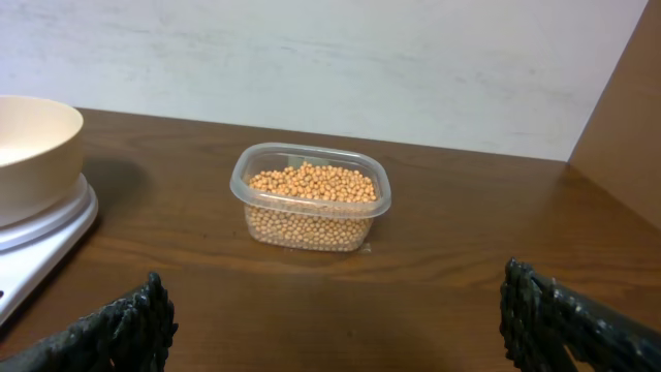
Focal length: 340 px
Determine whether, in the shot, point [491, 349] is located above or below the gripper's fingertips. In the shot, point [491, 349] is below the gripper's fingertips.
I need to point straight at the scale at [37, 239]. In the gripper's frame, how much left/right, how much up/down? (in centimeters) Go 24.6 centimeters to the left and 8.8 centimeters down.
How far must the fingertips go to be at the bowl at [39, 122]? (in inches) The gap is 15.2 inches.
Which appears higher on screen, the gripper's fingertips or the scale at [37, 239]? In the photo, the scale at [37, 239] appears higher than the gripper's fingertips.
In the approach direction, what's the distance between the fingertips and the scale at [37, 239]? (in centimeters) Something like 16.3 centimeters.
